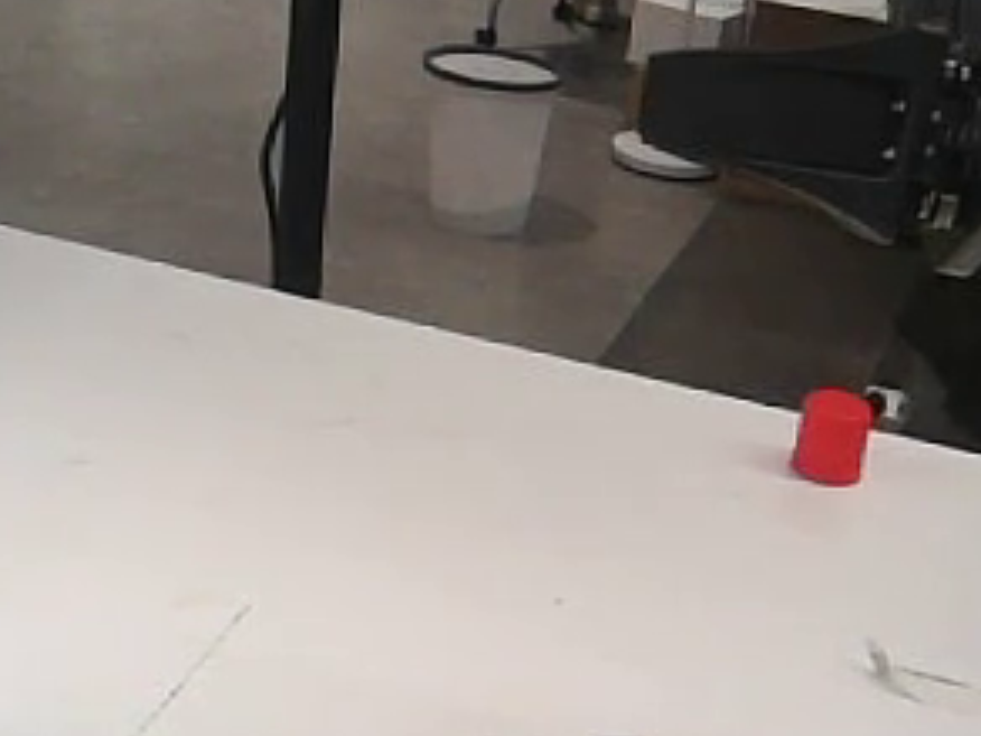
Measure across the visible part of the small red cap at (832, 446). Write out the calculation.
Actual span: about 4.4 cm
Endpoints: (825, 483), (843, 391)
Apparent span = sqrt((843 - 825)^2 + (483 - 391)^2) = 94 px
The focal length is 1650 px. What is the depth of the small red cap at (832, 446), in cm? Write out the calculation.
Depth = focal length * actual span / apparent span = 1650 * 4.4 / 94 = 77.2 cm
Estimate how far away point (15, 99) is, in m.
3.443
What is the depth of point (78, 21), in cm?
399.0
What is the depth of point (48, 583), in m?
0.622
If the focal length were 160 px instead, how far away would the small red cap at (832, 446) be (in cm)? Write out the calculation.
Depth = focal length * actual span / apparent span = 160 * 4.4 / 94 = 7.5 cm
